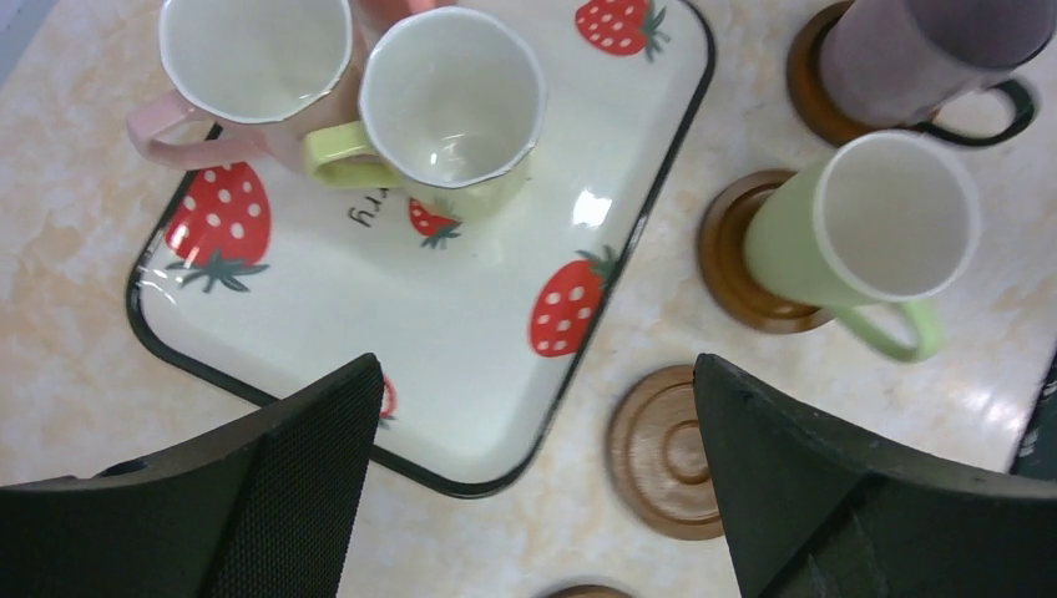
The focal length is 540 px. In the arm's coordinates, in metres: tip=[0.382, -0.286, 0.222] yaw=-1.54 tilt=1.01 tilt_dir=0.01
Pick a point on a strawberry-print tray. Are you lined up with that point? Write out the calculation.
Strawberry-print tray: at (298, 274)
Going straight down, the gripper lands at: (528, 371)
Offset right in the image ≈ -0.145 m
Offset up in the image ≈ 0.060 m
Image right, in the arm's axes = (cos(yaw), sin(yaw)) = (cos(-1.54), sin(-1.54)) = (0.031, -1.000)
Image up, in the arm's axes = (-sin(yaw), cos(yaw)) = (1.000, 0.031)
Move = offset right · image right + offset up · image up = -0.145 · (0.031, -1.000) + 0.060 · (1.000, 0.031) = (0.056, 0.147) m
Goal = tip + move = (0.382, -0.286) + (0.056, 0.147) = (0.438, -0.139) m
Distance to move = √(0.056² + 0.147²) = 0.157 m
Lined up (within 0.02 m)? 0.157 ≥ 0.02, so no
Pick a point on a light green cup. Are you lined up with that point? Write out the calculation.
Light green cup: at (864, 231)
Going straight down, the gripper lands at: (528, 371)
Offset right in the image ≈ 0.186 m
Offset up in the image ≈ 0.077 m
Image right, in the arm's axes = (cos(yaw), sin(yaw)) = (cos(-1.54), sin(-1.54)) = (0.031, -1.000)
Image up, in the arm's axes = (-sin(yaw), cos(yaw)) = (1.000, 0.031)
Move = offset right · image right + offset up · image up = 0.186 · (0.031, -1.000) + 0.077 · (1.000, 0.031) = (0.083, -0.184) m
Goal = tip + move = (0.382, -0.286) + (0.083, -0.184) = (0.465, -0.470) m
Distance to move = √(0.083² + (-0.184)²) = 0.202 m
Lined up (within 0.02 m)? 0.202 ≥ 0.02, so no
